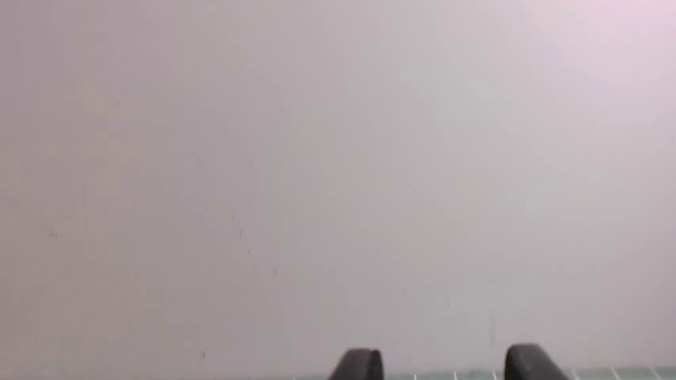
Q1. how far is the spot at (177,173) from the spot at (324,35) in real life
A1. approx. 226 mm

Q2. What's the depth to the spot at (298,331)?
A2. approx. 862 mm

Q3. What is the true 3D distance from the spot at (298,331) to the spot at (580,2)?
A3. approx. 492 mm

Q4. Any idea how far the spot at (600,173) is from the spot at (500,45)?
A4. approx. 185 mm

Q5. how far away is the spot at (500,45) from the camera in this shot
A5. approx. 767 mm

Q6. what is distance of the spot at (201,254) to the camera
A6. approx. 850 mm

